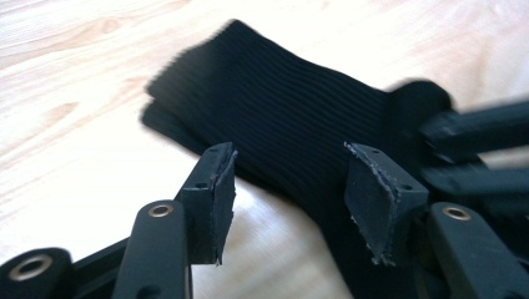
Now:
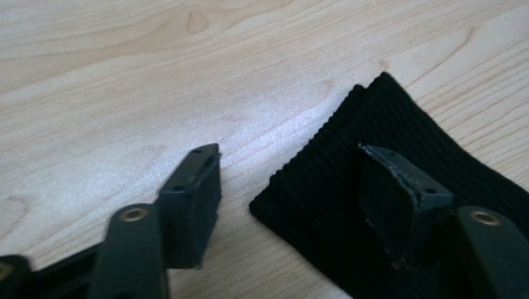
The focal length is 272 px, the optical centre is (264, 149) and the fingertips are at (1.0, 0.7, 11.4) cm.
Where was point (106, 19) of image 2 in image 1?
[42, 32]
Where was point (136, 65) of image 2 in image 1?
[62, 56]
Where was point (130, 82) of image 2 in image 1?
[55, 67]
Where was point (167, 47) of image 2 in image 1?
[86, 43]
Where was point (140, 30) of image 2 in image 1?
[67, 36]
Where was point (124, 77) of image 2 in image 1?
[51, 65]
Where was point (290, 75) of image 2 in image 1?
[179, 48]
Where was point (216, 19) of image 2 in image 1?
[126, 22]
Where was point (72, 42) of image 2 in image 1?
[14, 49]
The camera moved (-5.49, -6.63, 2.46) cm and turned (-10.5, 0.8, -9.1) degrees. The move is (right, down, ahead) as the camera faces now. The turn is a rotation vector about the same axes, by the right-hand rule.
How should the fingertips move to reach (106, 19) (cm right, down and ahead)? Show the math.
Match in image 1: (42, 32)
Lens distortion: small
With the camera's turn undone = (42, 32) rotated by (10.5, -0.8, 9.1) degrees = (37, -75)
Disparity in y = -75 - 19 = -94 px
Pixels from centre = -75 - 149 = -224 px
Depth = (focal length × move down - pixels from centre × move ahead) / disparity = (272 × (-6.63) - (-224) × 2.46) / (-94) = (-1803.36 - (-551.04)) / (-94) = -1252.32 / (-94) = 13.3 cm
Right of the camera ≈ -7.8 cm
Down from the camera ≈ -6.5 cm
Offset = (right, down, depth) - fingertips = (-7.8, -6.5, 13.3) - (1.0, 0.7, 11.4) = (-8.8, -7.2, 1.9) cm
Between the fingers? no
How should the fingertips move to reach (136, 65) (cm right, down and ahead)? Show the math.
Match in image 1: (62, 56)
Lens distortion: small
With the camera's turn undone = (62, 56) rotated by (10.5, -0.8, 9.1) degrees = (59, -41)
Disparity in y = -41 - 65 = -106 px
Pixels from centre = -41 - 149 = -190 px
Depth = (focal length × move down - pixels from centre × move ahead) / disparity = (272 × (-6.63) - (-190) × 2.46) / (-106) = (-1803.36 - (-467.4)) / (-106) = -1335.96 / (-106) = 12.6 cm
Right of the camera = (x - centre x) × depth / focal length = (136 - 264) × 12.6 / 272 = -5.9 cm
Down from the camera = (y - centre y) × depth / focal length = (65 - 149) × 12.6 / 272 = -3.9 cm
Offset = (right, down, depth) - fingertips = (-5.9, -3.9, 12.6) - (1.0, 0.7, 11.4) = (-6.9, -4.6, 1.2) cm
Between the fingers? no
